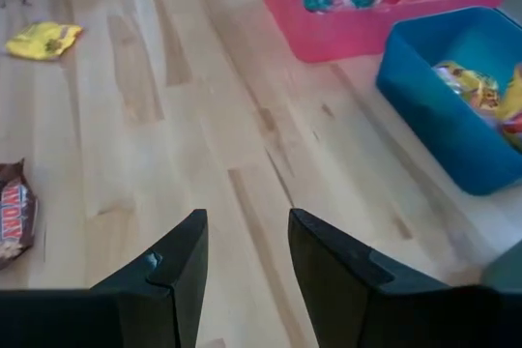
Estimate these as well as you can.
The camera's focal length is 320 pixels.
the packet L/R of the fingertips: left
fingertips to the bar (mm): 229
Vertical direction from the gripper's centerline to the packet in wrist view: up
the packet offset from the gripper tips along pointing direction (mm): 334
